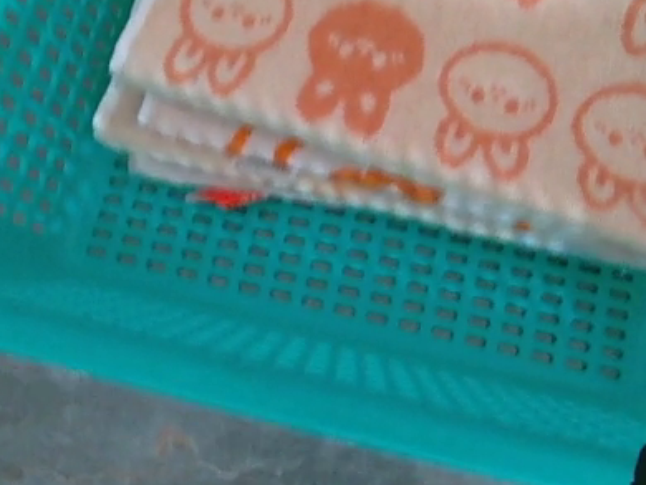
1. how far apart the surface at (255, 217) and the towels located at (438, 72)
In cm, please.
approximately 10.6 cm
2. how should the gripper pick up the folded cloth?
pinch the folded edge gently, lift slowly
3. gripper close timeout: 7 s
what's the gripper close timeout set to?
7 s
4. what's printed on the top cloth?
orange cartoon bunny faces
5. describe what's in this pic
A stack of folded cloths with an orange cartoon print on top sits in a teal-green perforated plastic basket on a gray surface.
